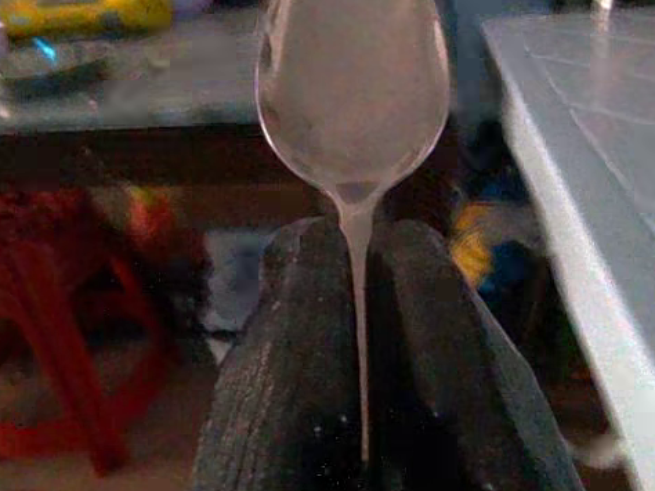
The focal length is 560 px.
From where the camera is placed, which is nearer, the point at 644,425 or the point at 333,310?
the point at 333,310

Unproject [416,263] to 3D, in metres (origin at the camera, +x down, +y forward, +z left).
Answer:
(0.002, 0.077, -0.012)

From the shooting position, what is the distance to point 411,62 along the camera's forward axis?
11.5 centimetres

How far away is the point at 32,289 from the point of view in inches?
34.43

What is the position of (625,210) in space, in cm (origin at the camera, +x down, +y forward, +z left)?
(-1.7, 27.8, -14.8)

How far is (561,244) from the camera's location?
0.968ft

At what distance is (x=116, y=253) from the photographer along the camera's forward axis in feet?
3.396

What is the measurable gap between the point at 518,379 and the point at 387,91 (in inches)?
2.73

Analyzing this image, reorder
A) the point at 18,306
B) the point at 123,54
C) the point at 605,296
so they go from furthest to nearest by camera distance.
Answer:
the point at 18,306
the point at 123,54
the point at 605,296

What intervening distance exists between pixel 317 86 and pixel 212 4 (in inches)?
38.85

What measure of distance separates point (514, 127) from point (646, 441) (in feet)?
1.041

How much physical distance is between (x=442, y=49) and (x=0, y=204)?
104.3 centimetres

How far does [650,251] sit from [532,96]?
23.9cm

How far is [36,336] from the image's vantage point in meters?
0.897

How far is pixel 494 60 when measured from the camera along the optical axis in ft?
1.910

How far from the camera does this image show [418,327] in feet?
0.218

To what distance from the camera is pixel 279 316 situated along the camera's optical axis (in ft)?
0.223

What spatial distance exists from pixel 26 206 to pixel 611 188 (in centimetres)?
93.5

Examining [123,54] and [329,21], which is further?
[123,54]

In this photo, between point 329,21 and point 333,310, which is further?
point 329,21

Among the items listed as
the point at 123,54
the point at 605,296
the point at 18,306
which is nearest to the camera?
the point at 605,296

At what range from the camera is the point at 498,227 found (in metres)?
0.845

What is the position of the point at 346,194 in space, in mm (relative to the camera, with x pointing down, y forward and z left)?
(-11, 115, -4)
